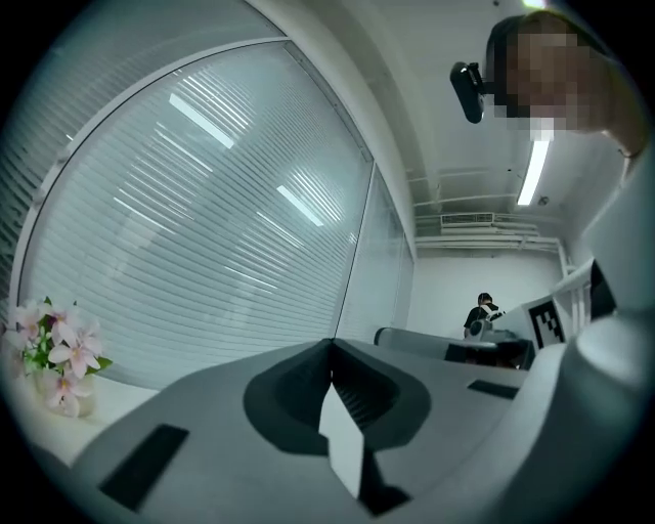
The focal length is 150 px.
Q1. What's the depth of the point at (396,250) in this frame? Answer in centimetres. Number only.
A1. 157.1

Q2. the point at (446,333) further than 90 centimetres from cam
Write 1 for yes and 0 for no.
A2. 1

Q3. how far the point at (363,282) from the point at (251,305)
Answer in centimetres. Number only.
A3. 70.4

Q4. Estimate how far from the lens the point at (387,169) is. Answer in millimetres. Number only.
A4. 1276

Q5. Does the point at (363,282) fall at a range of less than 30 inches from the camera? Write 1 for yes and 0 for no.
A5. 0

